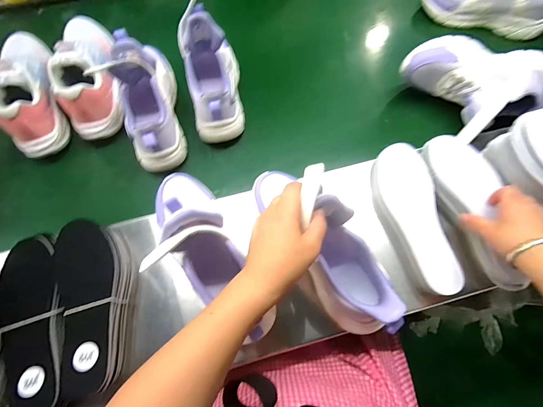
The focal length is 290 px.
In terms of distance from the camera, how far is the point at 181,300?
1.323 feet

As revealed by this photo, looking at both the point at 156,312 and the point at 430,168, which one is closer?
the point at 156,312

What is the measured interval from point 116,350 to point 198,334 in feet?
0.63

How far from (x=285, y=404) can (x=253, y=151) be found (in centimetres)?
38.7

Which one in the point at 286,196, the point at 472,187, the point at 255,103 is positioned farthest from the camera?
the point at 255,103

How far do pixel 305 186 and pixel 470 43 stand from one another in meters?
0.44

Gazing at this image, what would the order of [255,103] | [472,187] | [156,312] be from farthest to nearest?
[255,103]
[472,187]
[156,312]

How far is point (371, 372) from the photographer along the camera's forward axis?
1.405 ft

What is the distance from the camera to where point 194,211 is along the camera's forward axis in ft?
0.98

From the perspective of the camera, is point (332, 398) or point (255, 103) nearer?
point (332, 398)

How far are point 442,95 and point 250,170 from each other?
37.5cm

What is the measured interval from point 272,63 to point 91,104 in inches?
13.33

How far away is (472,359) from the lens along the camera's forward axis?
3.211 ft

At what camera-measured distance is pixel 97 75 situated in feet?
1.53

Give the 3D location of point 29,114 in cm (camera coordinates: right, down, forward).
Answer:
(-38.3, -14.1, 44.1)

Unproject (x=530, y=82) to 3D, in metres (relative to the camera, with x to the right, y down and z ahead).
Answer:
(0.426, -0.199, 0.496)

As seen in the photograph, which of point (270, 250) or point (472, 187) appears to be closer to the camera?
point (270, 250)

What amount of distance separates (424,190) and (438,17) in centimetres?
43.9

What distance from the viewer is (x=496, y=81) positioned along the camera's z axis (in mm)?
488

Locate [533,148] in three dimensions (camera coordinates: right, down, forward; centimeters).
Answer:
(35.5, -7.4, 40.9)

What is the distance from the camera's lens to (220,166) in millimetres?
503

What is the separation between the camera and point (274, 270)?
10.18 inches

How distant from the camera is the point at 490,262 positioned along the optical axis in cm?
40.7
